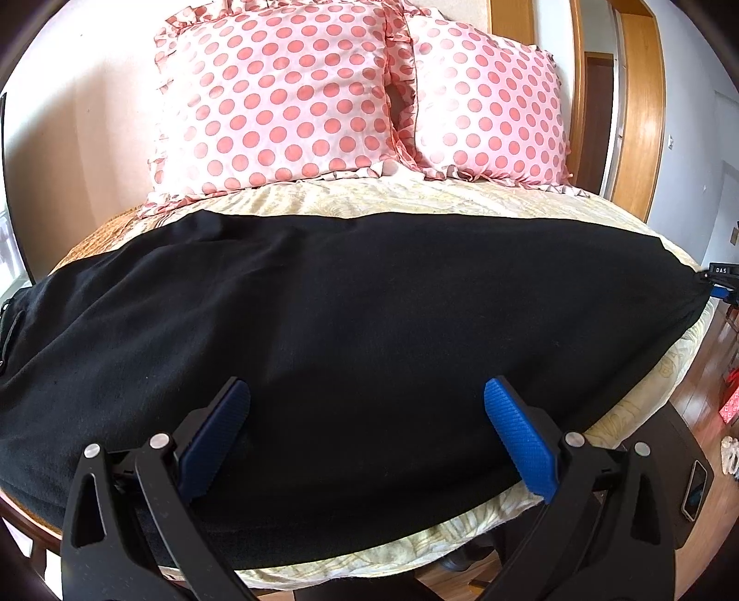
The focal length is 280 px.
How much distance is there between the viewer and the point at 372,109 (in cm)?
41.8

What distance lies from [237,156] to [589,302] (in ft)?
1.603

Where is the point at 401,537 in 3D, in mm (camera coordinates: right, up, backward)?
(11, -80, -71)

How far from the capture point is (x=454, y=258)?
0.186 meters

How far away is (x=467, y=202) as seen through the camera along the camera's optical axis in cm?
34.9

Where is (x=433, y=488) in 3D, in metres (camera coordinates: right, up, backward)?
(0.023, -0.066, -0.084)

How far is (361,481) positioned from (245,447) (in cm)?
4.6

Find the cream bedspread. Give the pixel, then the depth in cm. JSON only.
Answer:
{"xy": [415, 199], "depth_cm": 35.2}

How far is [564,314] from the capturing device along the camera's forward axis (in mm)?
148

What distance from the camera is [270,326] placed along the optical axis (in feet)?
0.456

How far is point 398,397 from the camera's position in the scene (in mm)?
113

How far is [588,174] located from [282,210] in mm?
2759

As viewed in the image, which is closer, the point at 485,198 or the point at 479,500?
the point at 479,500

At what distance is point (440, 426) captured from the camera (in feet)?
0.335

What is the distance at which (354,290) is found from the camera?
0.160 m

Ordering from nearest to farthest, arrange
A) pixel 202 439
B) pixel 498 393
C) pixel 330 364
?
pixel 202 439 → pixel 498 393 → pixel 330 364

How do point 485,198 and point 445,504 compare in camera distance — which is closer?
point 445,504

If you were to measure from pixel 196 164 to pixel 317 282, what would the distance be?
391mm
